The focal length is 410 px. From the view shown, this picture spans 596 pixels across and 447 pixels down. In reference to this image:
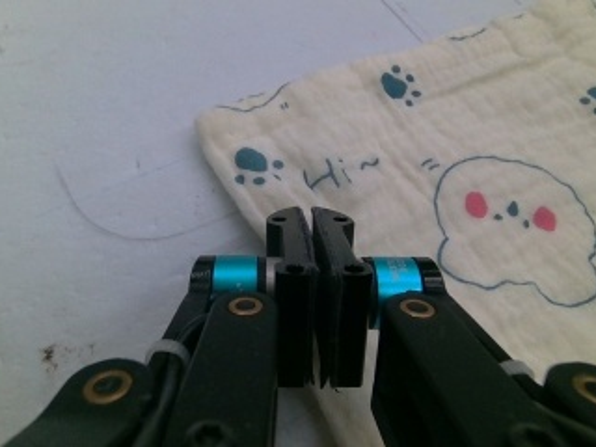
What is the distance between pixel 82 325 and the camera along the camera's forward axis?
99 millimetres

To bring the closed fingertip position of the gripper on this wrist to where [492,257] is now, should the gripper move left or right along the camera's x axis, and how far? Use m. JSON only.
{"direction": "right", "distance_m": 0.059}

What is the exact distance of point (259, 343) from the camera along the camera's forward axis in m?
0.061

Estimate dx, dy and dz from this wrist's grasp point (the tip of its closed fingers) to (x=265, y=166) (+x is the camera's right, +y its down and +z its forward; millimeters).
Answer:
(-11, -26, 15)

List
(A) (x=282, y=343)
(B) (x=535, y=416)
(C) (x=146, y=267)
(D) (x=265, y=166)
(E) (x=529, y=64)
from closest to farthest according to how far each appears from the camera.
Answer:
(B) (x=535, y=416)
(A) (x=282, y=343)
(C) (x=146, y=267)
(D) (x=265, y=166)
(E) (x=529, y=64)

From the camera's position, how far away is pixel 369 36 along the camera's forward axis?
0.166 metres

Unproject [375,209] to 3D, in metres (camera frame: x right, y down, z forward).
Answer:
(0.024, -0.004, 0.129)

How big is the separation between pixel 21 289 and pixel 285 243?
0.073m

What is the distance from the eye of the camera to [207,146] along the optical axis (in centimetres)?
12.9

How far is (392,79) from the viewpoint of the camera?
15.7cm

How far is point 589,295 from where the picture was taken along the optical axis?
0.128m

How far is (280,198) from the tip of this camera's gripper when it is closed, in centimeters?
1.9

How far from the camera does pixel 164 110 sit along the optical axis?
0.437 ft

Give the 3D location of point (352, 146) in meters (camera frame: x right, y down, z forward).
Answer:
(0.018, -0.026, 0.139)

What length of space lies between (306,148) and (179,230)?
0.164 ft

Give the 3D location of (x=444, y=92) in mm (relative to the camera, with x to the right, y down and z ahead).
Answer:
(55, -50, 158)

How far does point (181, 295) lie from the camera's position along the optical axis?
107mm

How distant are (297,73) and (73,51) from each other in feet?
0.267

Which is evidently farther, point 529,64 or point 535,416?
point 529,64

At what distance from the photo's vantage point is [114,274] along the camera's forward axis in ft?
0.347

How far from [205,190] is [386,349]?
0.243 feet

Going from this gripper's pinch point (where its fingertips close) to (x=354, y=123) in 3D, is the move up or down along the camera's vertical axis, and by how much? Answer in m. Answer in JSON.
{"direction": "up", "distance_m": 0.042}

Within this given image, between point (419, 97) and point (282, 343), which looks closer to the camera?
point (282, 343)

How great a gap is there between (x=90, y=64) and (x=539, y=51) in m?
0.181

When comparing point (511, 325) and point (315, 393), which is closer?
point (315, 393)

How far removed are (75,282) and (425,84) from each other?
13.9cm

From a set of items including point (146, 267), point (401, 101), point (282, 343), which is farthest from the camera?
point (401, 101)
